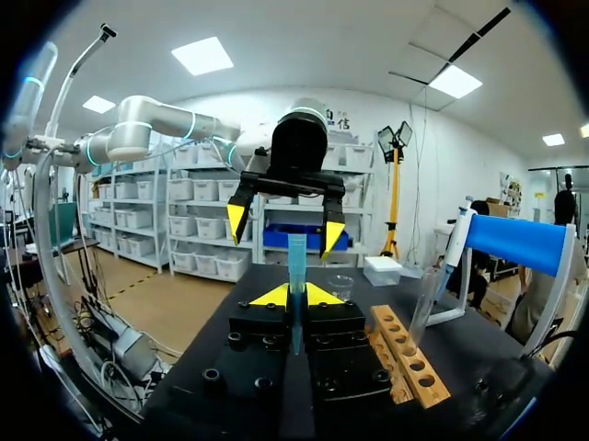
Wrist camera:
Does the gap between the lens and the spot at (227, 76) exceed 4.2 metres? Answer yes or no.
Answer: no
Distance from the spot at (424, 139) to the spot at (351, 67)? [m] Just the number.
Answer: 1.49
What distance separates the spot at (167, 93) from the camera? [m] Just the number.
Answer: 2.04
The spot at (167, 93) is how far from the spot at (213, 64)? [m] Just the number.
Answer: 1.11
